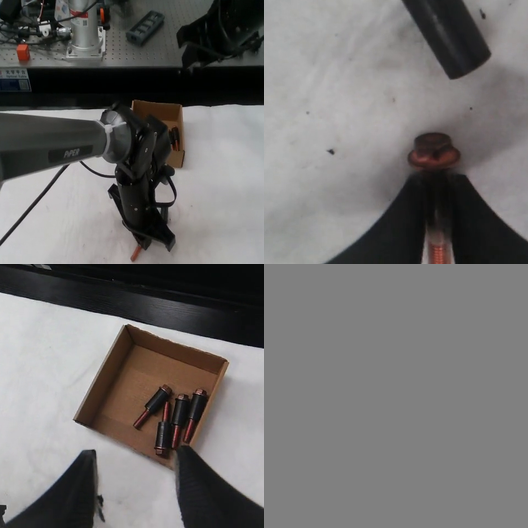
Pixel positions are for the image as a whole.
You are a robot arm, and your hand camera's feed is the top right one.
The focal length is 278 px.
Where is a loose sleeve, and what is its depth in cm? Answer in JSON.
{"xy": [445, 33], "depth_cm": 9.7}
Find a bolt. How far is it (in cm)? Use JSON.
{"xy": [434, 154], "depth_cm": 10.5}
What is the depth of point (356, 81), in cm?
11.3
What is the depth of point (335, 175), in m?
0.121
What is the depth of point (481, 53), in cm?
10.2
